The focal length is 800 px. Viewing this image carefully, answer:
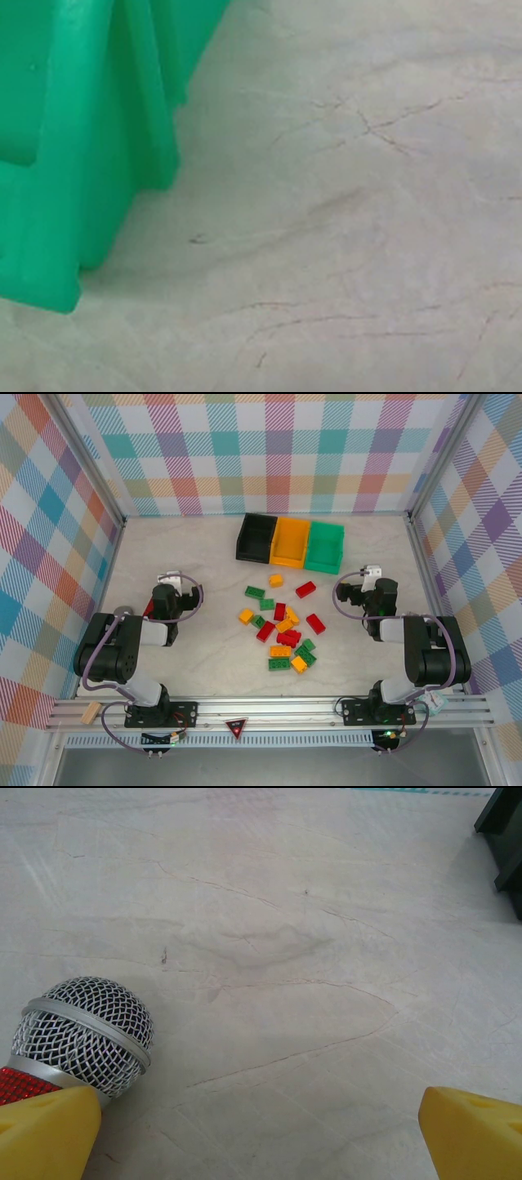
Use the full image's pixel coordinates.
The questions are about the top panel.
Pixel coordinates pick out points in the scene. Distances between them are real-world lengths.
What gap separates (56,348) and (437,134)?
0.383 ft

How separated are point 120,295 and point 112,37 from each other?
0.217ft

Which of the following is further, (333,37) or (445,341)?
(333,37)

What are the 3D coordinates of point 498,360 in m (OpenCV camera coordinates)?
(0.052, 0.036, 0.180)

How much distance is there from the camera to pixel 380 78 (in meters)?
0.240

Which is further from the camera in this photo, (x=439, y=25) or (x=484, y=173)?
(x=439, y=25)

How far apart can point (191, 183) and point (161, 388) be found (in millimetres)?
61

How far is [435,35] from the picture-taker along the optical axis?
0.822 ft

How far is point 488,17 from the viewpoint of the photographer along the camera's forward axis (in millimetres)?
255

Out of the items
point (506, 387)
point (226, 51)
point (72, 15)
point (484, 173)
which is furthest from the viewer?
point (226, 51)

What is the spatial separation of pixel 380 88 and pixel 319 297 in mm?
74

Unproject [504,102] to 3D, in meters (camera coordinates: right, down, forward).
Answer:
(0.068, -0.026, 0.231)

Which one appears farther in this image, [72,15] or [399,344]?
[399,344]

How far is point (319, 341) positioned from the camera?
18.4cm

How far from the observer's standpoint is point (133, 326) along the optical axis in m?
0.190

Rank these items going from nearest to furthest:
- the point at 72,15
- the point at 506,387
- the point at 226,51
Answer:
the point at 72,15 → the point at 506,387 → the point at 226,51

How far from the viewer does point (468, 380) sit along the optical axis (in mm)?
177

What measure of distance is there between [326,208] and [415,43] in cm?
7.0

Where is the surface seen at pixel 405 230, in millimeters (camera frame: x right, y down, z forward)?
(36, 9, 204)

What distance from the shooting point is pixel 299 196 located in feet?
0.699

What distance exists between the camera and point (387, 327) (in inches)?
7.33

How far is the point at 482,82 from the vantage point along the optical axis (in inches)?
9.32

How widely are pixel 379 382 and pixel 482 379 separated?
0.073ft
